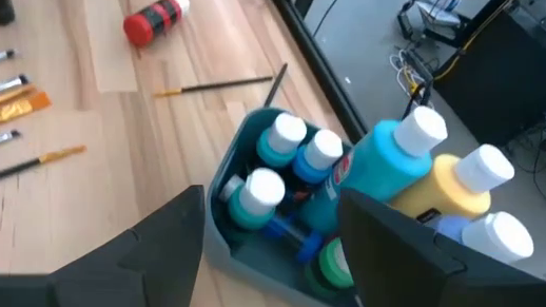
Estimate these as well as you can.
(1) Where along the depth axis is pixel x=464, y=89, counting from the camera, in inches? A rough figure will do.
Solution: The depth is 89 inches.
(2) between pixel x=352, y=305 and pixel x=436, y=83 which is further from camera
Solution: Pixel x=436, y=83 is further away.
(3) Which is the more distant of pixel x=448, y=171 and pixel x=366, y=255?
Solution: It would be pixel x=448, y=171.
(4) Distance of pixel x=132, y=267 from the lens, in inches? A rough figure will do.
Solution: I'd estimate 2 inches.
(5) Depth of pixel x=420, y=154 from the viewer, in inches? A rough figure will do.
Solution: Looks like 10 inches.
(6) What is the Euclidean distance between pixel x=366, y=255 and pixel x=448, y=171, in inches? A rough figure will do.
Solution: Roughly 8 inches in a straight line.
